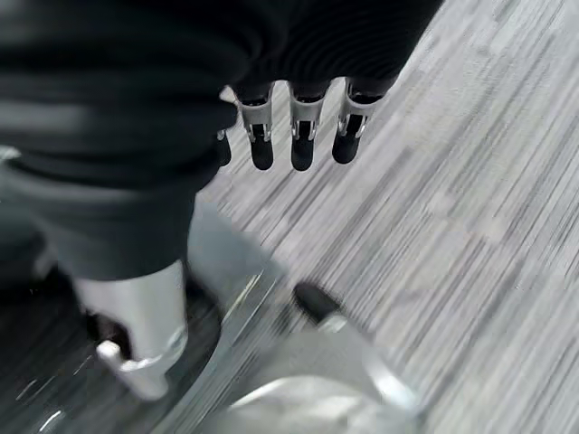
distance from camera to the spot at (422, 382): 20.7 inches
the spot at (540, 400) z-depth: 19.0 inches
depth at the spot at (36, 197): 3.0 inches
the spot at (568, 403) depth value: 18.5 inches
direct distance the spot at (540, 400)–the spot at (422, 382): 7.4 inches
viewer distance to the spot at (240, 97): 4.4 inches
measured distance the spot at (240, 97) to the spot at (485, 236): 25.4 inches
